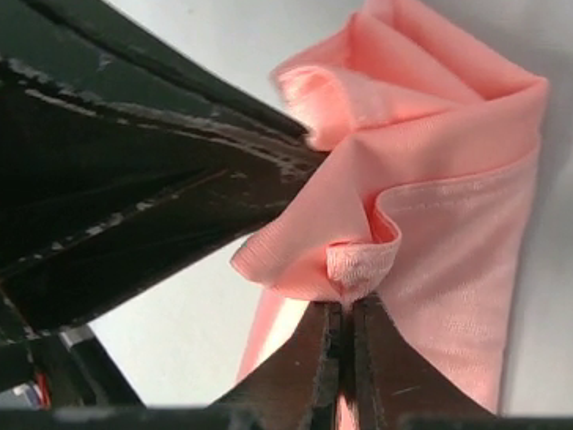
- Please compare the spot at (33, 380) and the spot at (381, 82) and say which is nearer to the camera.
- Out of the spot at (33, 380) and the spot at (381, 82), closest to the camera is the spot at (381, 82).
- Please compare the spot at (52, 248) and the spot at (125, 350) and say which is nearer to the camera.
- Out of the spot at (52, 248) and the spot at (125, 350), closest to the camera is the spot at (52, 248).
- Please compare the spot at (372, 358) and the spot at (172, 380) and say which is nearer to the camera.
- Out of the spot at (372, 358) and the spot at (172, 380), closest to the camera is the spot at (372, 358).
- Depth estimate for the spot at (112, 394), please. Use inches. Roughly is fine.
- The distance from the camera to the spot at (112, 394) is 17 inches.
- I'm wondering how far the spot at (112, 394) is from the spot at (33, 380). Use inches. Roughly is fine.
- Measured point to point, the spot at (33, 380) and the spot at (112, 394) are 4 inches apart.
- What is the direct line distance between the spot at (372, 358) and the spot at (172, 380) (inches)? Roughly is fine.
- From the spot at (372, 358) to the spot at (172, 380) it is 11 inches.
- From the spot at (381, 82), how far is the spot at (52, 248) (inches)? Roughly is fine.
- The estimated distance from the spot at (52, 248) to the spot at (381, 82) is 3 inches.
